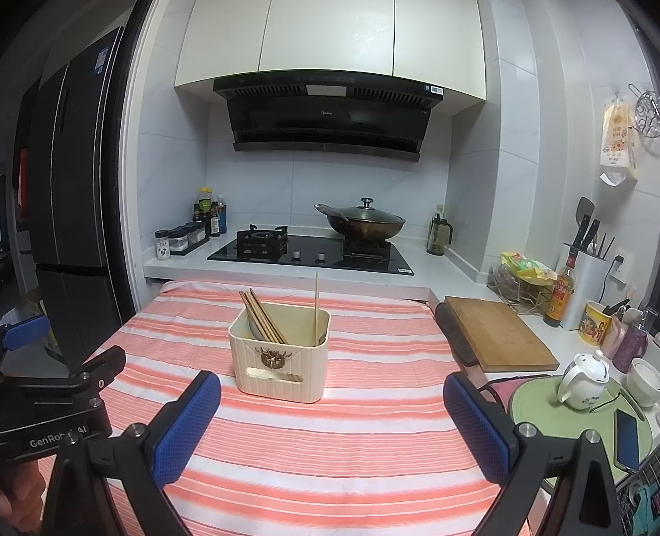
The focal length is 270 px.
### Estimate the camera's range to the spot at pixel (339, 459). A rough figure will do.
12 inches

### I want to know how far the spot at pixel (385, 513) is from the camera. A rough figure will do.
9 inches

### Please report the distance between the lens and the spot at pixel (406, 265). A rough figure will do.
39 inches

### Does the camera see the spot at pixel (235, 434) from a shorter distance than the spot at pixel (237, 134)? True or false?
true

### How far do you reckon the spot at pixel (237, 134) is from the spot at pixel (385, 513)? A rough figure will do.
55 inches

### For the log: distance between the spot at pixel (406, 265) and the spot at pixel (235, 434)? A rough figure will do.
33 inches

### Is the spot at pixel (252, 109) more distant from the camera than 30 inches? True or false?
true

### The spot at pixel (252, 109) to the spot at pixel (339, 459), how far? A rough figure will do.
49 inches

